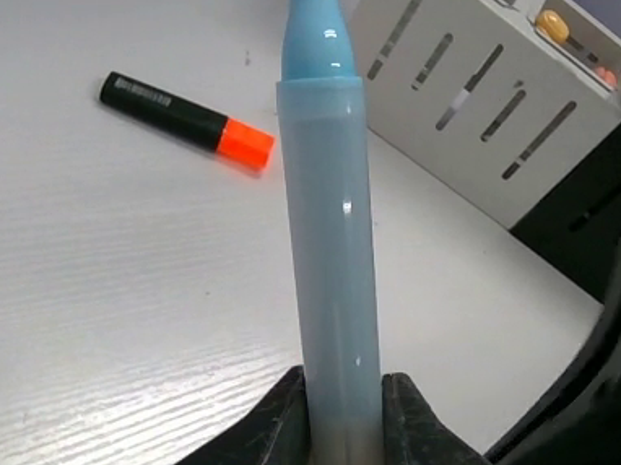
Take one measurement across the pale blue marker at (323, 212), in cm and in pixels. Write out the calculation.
Actual size ≈ 1.5 cm
Edges: (288, 215), (369, 210)
Size in pixels = √((369 − 288)² + (215 − 210)²) = 81 px
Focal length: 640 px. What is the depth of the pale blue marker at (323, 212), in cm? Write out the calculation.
Distance from the camera = focal length × actual size / size in pixels = 640 × 1.5 / 81 = 11.9 cm
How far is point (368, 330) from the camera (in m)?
0.121
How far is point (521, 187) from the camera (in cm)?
47.7
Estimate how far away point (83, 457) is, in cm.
26.8
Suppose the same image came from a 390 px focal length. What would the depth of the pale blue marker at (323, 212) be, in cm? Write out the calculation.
Distance from the camera = focal length × actual size / size in pixels = 390 × 1.5 / 81 = 7.2 cm
